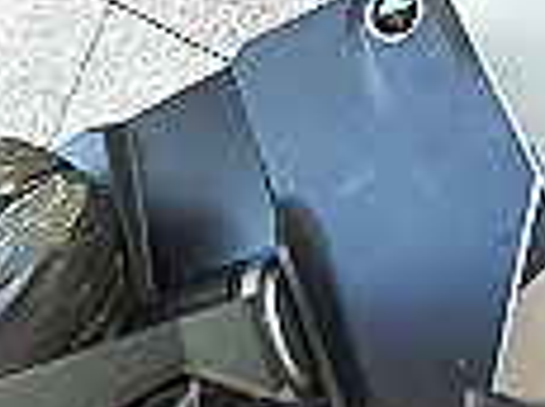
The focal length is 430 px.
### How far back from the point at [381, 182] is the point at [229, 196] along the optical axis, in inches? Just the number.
3

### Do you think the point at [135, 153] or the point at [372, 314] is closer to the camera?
point at [372, 314]

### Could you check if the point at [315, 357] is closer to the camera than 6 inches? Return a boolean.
false

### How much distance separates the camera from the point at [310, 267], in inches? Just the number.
16

